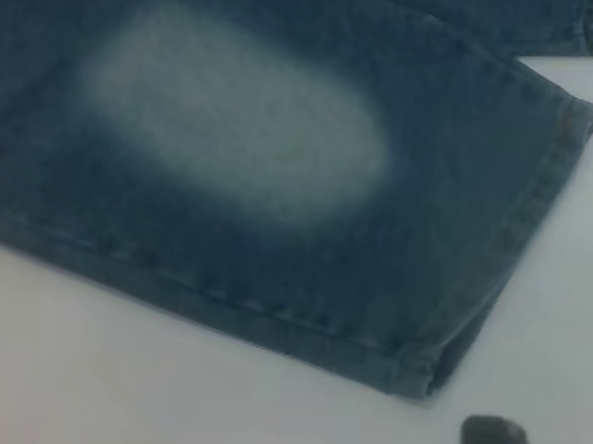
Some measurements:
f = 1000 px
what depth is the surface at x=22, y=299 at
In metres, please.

Roughly 0.462 m from the viewpoint.

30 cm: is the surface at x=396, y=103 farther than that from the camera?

Yes.

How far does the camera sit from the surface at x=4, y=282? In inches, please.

18.4 in from the camera.

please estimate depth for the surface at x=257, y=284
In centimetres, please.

Maybe 45.2 cm.

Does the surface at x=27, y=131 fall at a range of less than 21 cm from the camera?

No.

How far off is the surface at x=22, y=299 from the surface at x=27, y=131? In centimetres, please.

I get 8.8 cm.

